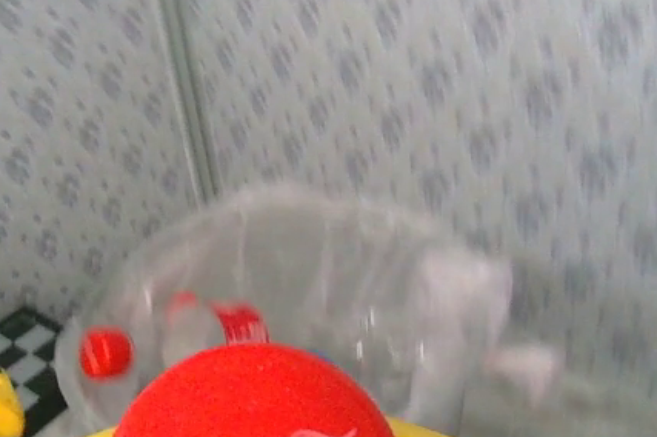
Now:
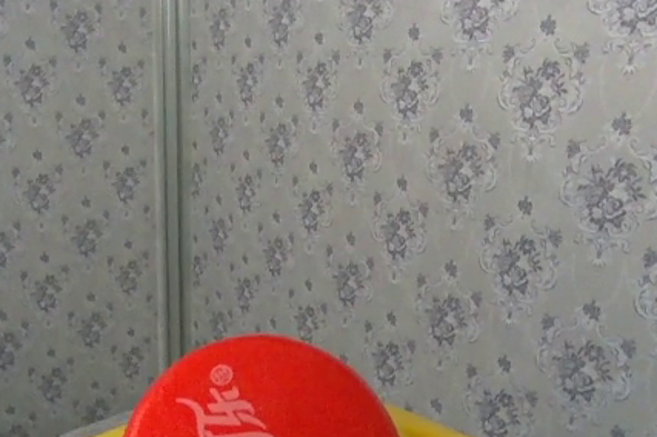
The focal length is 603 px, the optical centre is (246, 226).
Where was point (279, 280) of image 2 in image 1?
[287, 82]
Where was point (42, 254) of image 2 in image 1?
[78, 102]
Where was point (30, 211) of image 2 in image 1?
[60, 68]
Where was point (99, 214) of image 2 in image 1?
[115, 57]
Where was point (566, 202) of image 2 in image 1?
out of view
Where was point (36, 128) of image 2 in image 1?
out of view
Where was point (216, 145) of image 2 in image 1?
out of view
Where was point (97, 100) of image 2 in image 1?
out of view
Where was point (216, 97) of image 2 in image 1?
out of view
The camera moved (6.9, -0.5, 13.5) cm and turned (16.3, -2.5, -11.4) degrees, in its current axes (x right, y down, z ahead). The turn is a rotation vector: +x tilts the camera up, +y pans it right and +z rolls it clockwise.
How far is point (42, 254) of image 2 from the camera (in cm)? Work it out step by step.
Match in image 1: (78, 102)
Lens distortion: small
Corrected for the turn = (78, 102) rotated by (-16.3, 2.5, 11.4) degrees = (120, 248)
Disparity in x = 120 - 42 = 78 px
Pixels from centre = 120 - 246 = -126 px
Depth = (focal length * move right - pixels from centre * move ahead) / disparity = (603 * 6.9 - (-126) * 13.5) / 78 = (4160.7 - (-1701)) / 78 = 5861.7 / 78 = 75.1 cm
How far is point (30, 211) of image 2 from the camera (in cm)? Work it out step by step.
Match in image 1: (60, 68)
Lens distortion: small
Corrected for the turn = (60, 68) rotated by (-16.3, 2.5, 11.4) degrees = (112, 214)
Disparity in x = 112 - 30 = 82 px
Pixels from centre = 112 - 246 = -134 px
Depth = (focal length * move right - pixels from centre * move ahead) / disparity = (603 * 6.9 - (-134) * 13.5) / 82 = (4160.7 - (-1809)) / 82 = 5969.7 / 82 = 72.8 cm
